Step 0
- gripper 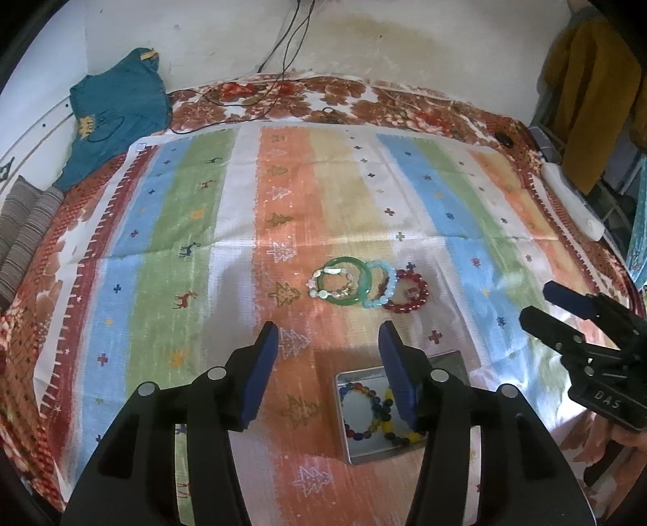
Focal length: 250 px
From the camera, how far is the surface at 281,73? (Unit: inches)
27.9 in
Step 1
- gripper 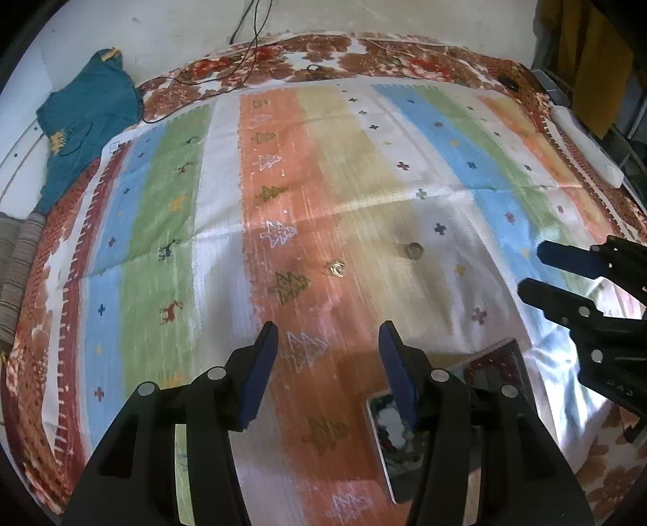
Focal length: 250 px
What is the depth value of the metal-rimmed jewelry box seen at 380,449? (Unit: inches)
5.0 in
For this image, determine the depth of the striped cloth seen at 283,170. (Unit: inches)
13.0 in
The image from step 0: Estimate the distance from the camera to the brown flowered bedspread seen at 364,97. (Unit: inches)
28.1 in
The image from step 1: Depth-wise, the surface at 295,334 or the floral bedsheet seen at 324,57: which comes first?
the surface at 295,334
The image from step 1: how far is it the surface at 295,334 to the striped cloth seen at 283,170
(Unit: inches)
9.0 in
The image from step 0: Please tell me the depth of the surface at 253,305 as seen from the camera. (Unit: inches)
11.9 in
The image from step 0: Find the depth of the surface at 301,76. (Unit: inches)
28.1 in
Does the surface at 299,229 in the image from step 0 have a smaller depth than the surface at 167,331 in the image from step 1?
no
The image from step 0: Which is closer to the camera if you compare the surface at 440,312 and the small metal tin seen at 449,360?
the small metal tin seen at 449,360
